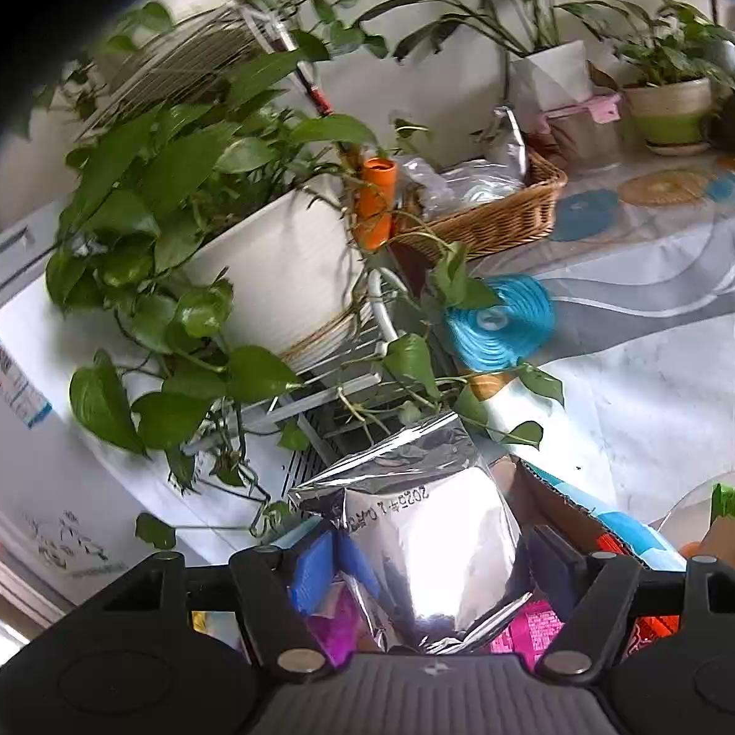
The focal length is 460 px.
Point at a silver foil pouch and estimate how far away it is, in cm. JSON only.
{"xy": [434, 573], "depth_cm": 11.5}
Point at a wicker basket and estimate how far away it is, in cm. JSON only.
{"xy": [519, 217], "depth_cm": 42.9}
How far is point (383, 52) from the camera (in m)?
0.46
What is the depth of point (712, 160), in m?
0.46
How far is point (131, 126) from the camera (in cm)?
23.7
